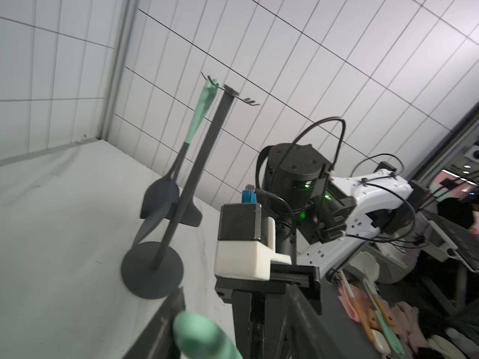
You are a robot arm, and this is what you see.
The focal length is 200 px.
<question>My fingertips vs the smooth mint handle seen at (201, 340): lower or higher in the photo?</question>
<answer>higher</answer>
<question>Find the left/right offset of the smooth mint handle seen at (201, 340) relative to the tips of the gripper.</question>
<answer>1.2 cm to the left</answer>
